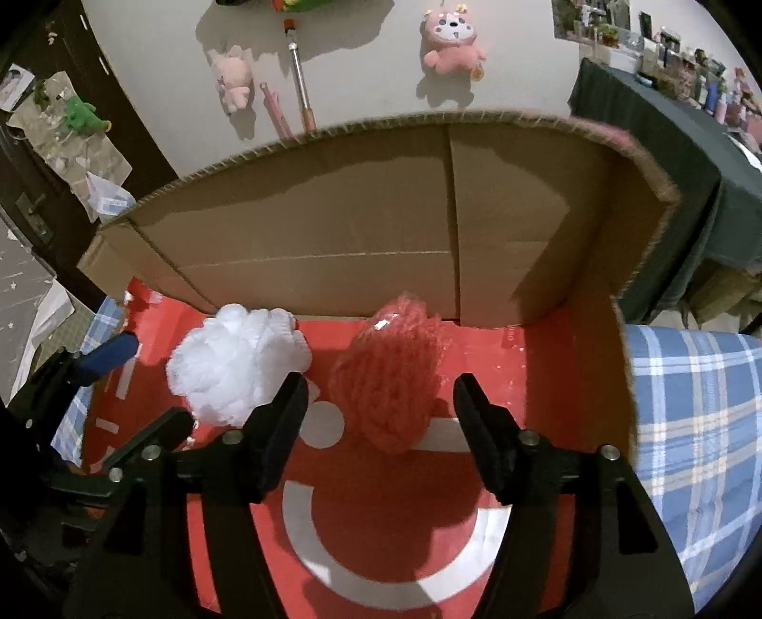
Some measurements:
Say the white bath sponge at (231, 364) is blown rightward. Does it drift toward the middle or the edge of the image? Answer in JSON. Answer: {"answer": "the middle"}
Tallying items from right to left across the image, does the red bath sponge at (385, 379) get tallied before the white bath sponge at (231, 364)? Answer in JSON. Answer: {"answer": "yes"}
